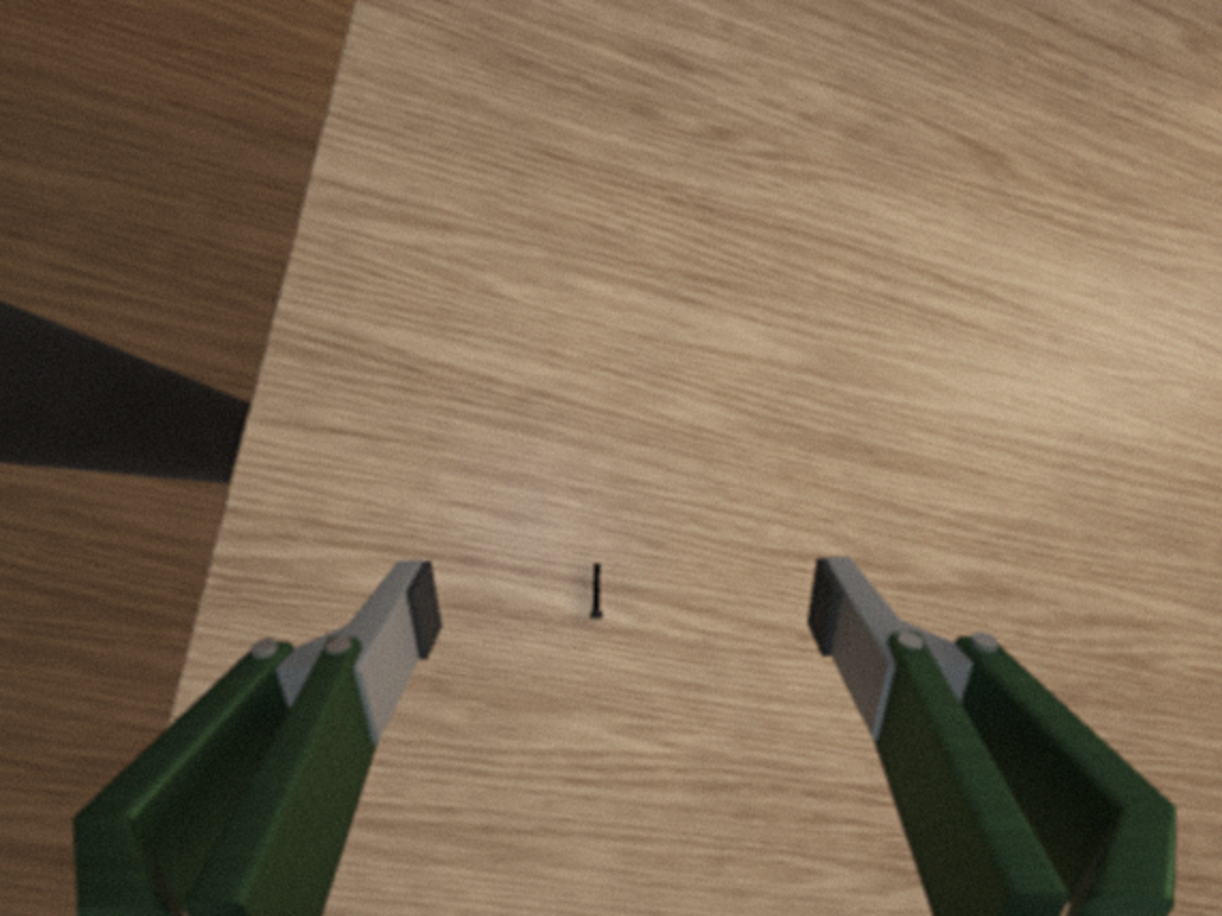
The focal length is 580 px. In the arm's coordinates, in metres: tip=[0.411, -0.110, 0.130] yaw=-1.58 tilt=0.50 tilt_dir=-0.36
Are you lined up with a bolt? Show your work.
Bolt: pixel (596, 593)
Where the gripper would land: (565, 548)
Gap right in the image ≈ 0.016 m
Gap up in the image ≈ -0.025 m
Image right, in the arm's axes = (cos(yaw), sin(yaw)) = (cos(-1.58), sin(-1.58)) = (-0.009, -1.000)
Image up, in the arm's axes = (-sin(yaw), cos(yaw)) = (1.000, -0.009)
Move = gap right × image right + gap up × image up = 0.016 × (-0.009, -1.000) + (-0.025) × (1.000, -0.009) = (-0.025, -0.016) m
New position = tip + move = (0.411, -0.110) + (-0.025, -0.016) = (0.386, -0.126) m
Distance to move = √((-0.025)² + (-0.016)²) = 0.030 m
Lined up (within 0.02 m)? 0.030 ≥ 0.02, so no
